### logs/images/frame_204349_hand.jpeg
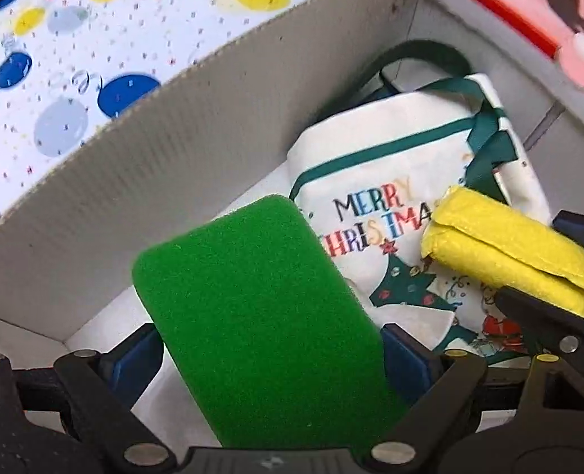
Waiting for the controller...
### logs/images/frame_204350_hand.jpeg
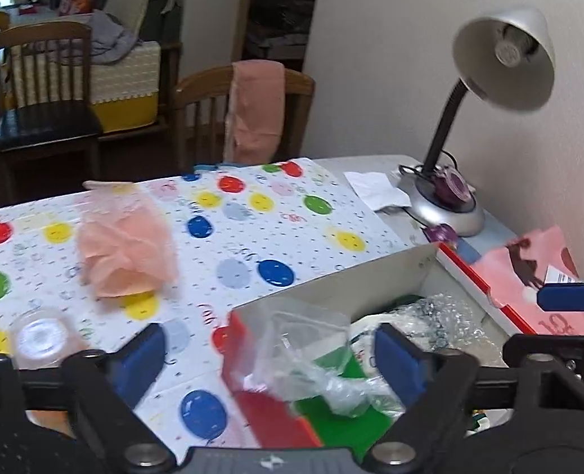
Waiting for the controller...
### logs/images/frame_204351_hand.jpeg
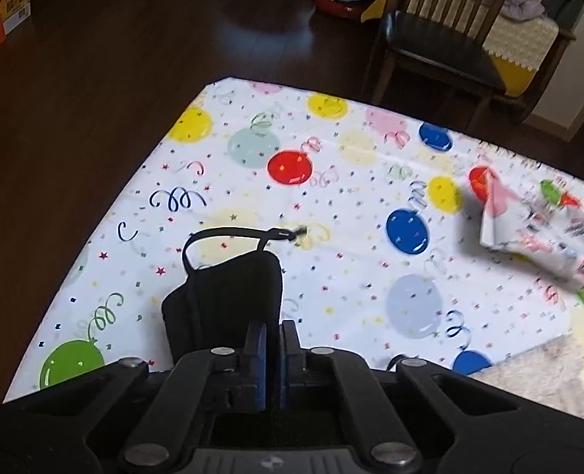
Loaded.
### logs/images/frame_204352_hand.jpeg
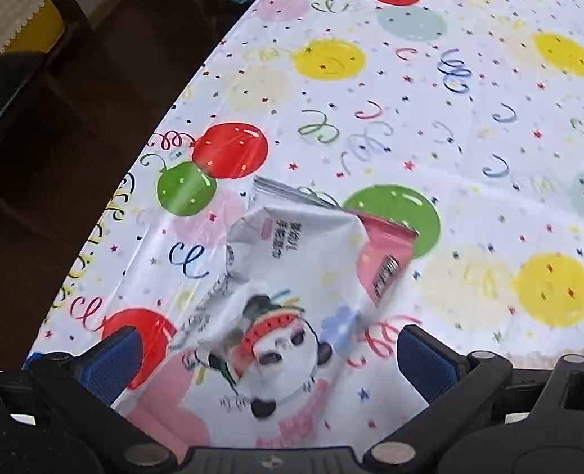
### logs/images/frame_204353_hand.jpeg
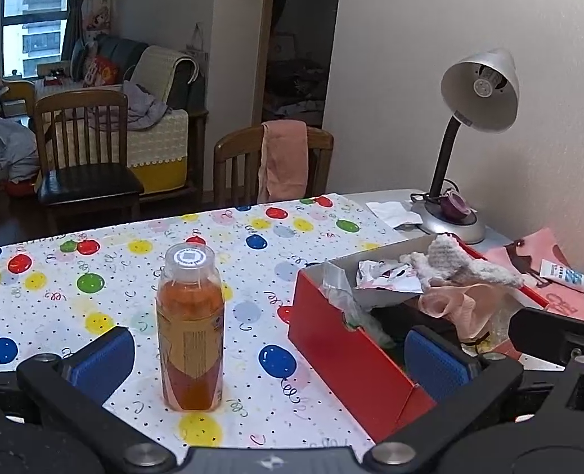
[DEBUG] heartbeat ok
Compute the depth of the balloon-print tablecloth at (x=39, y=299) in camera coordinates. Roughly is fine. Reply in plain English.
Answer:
About 21 inches from the camera.
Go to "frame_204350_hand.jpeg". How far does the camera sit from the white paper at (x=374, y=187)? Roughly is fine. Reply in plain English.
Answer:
Estimated at 30 inches.
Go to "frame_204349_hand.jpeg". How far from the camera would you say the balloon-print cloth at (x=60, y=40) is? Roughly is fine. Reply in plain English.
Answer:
I'd say 11 inches.
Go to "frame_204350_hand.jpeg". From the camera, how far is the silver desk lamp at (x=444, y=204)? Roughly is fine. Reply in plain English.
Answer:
28 inches.
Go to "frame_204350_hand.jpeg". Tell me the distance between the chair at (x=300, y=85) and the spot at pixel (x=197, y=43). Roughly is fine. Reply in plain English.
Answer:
Approximately 43 inches.
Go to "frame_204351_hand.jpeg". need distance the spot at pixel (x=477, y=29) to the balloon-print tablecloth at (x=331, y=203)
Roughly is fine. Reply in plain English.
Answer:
Somewhere around 59 inches.
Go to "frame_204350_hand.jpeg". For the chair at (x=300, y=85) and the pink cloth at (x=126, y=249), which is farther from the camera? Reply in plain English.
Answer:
The chair is further away.
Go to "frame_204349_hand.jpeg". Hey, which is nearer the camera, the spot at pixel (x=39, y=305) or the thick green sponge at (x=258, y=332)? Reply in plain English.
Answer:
The thick green sponge at (x=258, y=332).
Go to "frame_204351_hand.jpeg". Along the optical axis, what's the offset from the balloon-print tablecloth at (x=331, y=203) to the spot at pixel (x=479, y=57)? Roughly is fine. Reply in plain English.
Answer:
It's 38 inches deeper.
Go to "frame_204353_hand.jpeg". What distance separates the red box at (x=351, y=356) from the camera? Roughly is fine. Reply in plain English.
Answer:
The red box at (x=351, y=356) sits about 17 inches away.
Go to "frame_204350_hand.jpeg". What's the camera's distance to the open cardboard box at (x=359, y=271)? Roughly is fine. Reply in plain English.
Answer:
Close to 17 inches.
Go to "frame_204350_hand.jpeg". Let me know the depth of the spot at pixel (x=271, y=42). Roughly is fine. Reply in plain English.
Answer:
That's 125 inches.
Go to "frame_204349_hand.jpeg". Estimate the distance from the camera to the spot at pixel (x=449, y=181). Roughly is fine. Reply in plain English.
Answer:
Approximately 8 inches.
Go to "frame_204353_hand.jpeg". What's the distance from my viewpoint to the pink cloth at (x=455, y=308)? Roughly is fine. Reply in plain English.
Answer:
I'd estimate 19 inches.
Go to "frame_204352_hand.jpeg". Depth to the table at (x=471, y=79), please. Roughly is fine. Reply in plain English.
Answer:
The table at (x=471, y=79) sits about 9 inches away.
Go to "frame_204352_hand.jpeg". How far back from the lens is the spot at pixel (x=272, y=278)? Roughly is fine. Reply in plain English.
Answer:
7 inches from the camera.
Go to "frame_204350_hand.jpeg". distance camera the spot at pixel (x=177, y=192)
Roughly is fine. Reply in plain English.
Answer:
25 inches or so.
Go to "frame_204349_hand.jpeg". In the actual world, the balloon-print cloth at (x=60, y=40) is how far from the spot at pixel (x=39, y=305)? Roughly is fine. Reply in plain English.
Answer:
Roughly 10 inches.
